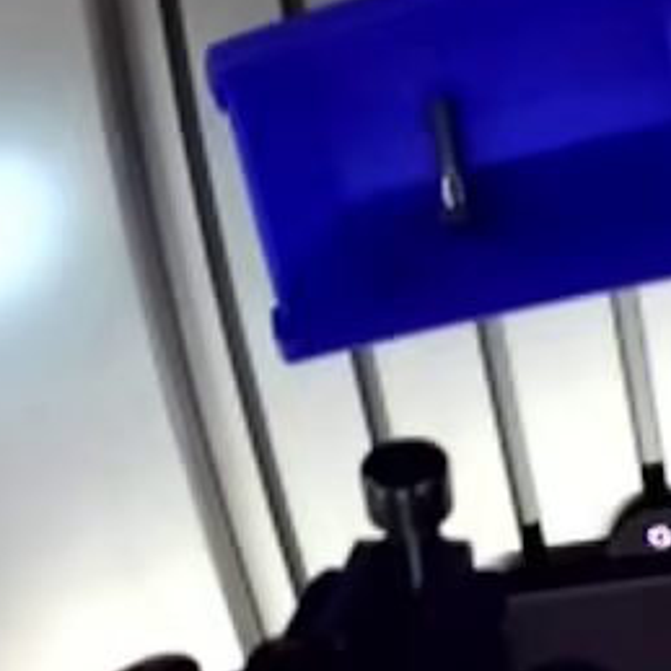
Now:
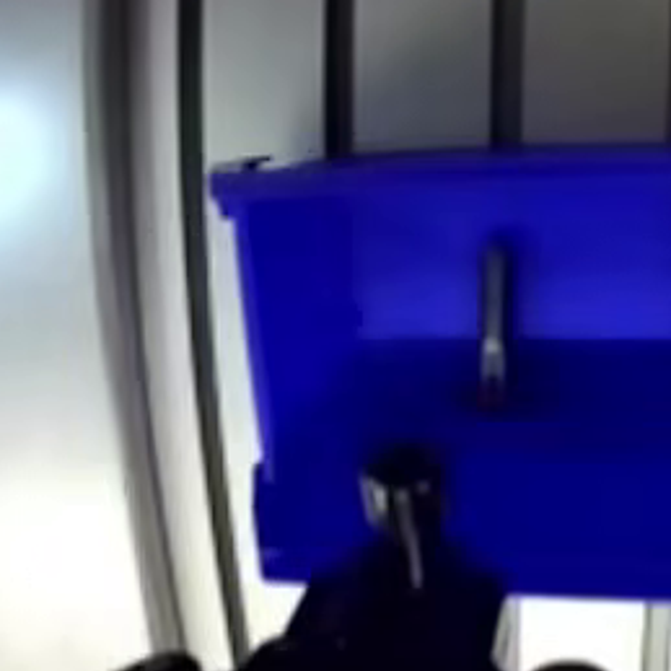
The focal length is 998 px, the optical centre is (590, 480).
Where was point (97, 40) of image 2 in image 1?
[95, 18]
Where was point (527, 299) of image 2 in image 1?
[470, 135]
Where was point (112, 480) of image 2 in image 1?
[150, 381]
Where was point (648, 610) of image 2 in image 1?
[628, 391]
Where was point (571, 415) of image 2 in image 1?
[522, 213]
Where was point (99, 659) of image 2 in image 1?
[155, 561]
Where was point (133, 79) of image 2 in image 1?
[128, 47]
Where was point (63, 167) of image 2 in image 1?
[79, 123]
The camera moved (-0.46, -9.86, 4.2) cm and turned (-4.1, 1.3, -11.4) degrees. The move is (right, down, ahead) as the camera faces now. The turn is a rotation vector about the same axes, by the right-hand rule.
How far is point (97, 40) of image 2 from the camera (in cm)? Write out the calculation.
In image 1: (95, 18)
Lens distortion: too large to triangulate
Estimated depth: about 25.6 cm
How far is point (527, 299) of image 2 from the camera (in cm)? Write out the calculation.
In image 1: (470, 135)
Lens distortion: too large to triangulate
Estimated depth: about 28.0 cm
